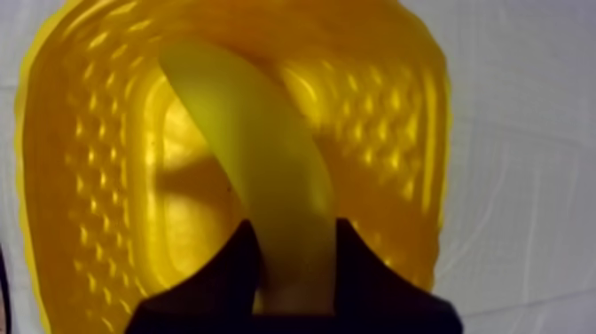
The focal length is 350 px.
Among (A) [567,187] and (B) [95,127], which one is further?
(A) [567,187]

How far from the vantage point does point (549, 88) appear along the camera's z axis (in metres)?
0.263

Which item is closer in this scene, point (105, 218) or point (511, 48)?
point (105, 218)

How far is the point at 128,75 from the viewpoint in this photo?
173mm

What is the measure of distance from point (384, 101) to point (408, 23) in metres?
0.046

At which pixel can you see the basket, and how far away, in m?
[89,178], 0.155 m

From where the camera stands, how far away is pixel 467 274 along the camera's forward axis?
0.884 ft

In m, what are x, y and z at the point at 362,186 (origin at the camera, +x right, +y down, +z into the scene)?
(0.031, 0.010, 0.197)

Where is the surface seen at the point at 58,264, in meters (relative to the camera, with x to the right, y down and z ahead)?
(-0.116, 0.045, 0.125)

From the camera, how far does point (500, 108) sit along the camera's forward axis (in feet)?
0.836

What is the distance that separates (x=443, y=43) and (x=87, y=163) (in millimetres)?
252

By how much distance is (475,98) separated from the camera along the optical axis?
24.9 centimetres

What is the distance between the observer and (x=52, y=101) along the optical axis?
0.115m

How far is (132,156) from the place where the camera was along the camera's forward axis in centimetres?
19.3

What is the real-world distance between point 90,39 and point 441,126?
157mm

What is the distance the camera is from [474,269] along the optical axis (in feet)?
0.886

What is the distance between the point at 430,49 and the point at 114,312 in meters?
0.217

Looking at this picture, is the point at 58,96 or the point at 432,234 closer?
the point at 58,96
